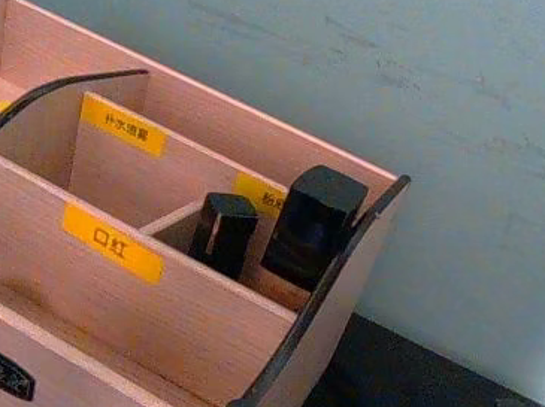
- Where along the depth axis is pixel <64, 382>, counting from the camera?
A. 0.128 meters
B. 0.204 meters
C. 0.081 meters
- B. 0.204 meters
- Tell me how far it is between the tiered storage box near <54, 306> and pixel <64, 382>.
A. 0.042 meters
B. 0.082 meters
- B. 0.082 meters
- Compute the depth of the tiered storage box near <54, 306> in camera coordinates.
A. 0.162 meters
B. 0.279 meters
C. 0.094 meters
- B. 0.279 meters
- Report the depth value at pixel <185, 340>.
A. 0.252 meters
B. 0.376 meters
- A. 0.252 meters
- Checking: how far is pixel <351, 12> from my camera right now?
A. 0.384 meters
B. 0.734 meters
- A. 0.384 meters
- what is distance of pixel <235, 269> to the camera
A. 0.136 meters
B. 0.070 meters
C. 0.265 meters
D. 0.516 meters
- C. 0.265 meters
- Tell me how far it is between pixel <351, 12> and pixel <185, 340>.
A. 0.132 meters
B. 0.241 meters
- B. 0.241 meters
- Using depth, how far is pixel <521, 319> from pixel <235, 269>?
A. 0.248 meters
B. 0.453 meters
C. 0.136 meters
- A. 0.248 meters
